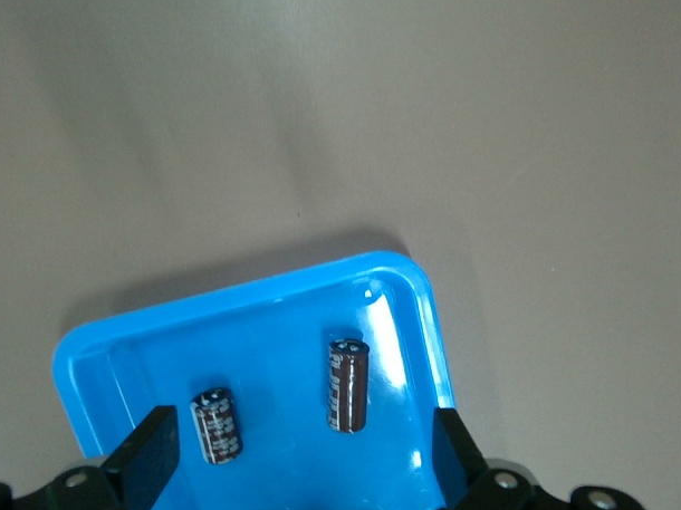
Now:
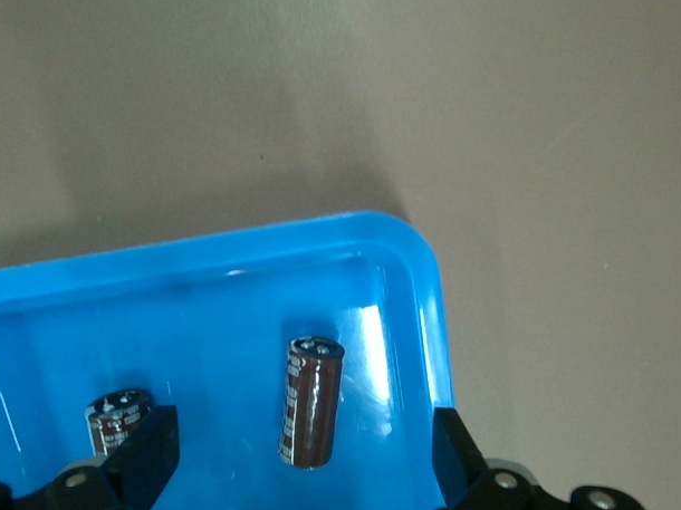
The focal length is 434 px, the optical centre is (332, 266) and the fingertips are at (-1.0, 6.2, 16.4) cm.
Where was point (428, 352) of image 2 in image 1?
[429, 346]
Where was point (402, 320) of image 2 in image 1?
[408, 324]
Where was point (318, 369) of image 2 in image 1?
[352, 362]
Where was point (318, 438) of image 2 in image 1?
[356, 411]
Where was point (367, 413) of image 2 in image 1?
[388, 391]
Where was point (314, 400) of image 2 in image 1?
[350, 384]
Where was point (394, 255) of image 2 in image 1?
[399, 279]
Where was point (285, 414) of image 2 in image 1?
[330, 395]
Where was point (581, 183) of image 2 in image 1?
[530, 211]
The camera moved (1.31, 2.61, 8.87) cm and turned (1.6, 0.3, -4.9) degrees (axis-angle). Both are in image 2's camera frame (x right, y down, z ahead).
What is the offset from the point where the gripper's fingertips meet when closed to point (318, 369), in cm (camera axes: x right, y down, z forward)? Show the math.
Same point in image 1: (352, 362)
Lens distortion: small
Without the rotation = (352, 362) rotated by (-1.6, -0.3, 4.9) degrees = (341, 376)
Parallax in x = 341 - 318 = 23 px
Pixels from centre = 341 - 332 = 9 px
Depth = (focal length * move right - pixels from centre * move ahead) / parallax = (434 * 1.31 - 9 * 8.87) / 23 = (568.54 - 79.83) / 23 = 488.71 / 23 = 21.2 cm
Right of the camera = (x - centre x) * depth / focal length = (318 - 332) * 21.2 / 434 = -0.7 cm
Down from the camera = (y - centre y) * depth / focal length = (369 - 266) * 21.2 / 434 = 5.0 cm
Offset = (right, down, depth) - fingertips = (-0.7, 5.0, 21.2) - (-1.0, 6.2, 16.4) = (0.3, -1.2, 4.8) cm
Would closing now pinch that exact spot? no
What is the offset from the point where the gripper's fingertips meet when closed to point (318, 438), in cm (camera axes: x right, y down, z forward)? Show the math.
Same point in image 1: (356, 411)
Lens distortion: small
Without the rotation = (356, 411) rotated by (-1.6, -0.3, 4.9) degrees = (341, 426)
Parallax in x = 341 - 318 = 23 px
Pixels from centre = 341 - 332 = 9 px
Depth = (focal length * move right - pixels from centre * move ahead) / parallax = (434 * 1.31 - 9 * 8.87) / 23 = (568.54 - 79.83) / 23 = 488.71 / 23 = 21.2 cm
Right of the camera = (x - centre x) * depth / focal length = (318 - 332) * 21.2 / 434 = -0.7 cm
Down from the camera = (y - centre y) * depth / focal length = (438 - 266) * 21.2 / 434 = 8.4 cm
Offset = (right, down, depth) - fingertips = (-0.7, 8.4, 21.2) - (-1.0, 6.2, 16.4) = (0.3, 2.2, 4.8) cm
Would closing now pinch that exact spot? no
